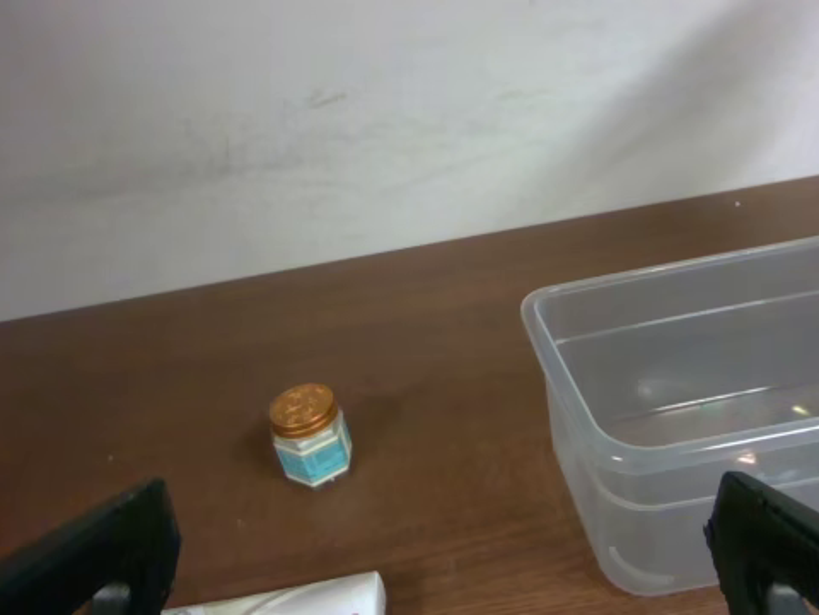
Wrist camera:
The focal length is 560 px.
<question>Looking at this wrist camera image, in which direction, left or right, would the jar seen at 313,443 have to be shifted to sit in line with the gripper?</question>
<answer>right</answer>
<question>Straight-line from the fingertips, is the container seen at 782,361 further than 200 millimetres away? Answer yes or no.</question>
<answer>yes</answer>
